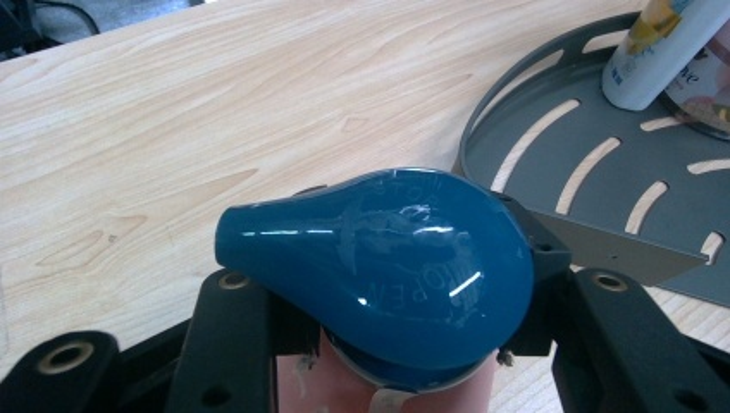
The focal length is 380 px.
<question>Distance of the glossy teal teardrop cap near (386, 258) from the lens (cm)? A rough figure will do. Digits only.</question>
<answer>7</answer>
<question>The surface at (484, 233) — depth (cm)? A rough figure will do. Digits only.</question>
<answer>7</answer>
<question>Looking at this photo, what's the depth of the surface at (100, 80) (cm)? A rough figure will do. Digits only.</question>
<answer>29</answer>
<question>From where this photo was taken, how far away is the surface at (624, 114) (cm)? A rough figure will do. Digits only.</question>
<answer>27</answer>
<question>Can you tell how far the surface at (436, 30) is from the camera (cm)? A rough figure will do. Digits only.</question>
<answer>31</answer>
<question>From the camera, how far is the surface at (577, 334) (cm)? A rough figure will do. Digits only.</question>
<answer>7</answer>
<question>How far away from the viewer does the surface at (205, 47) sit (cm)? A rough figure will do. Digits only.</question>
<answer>30</answer>
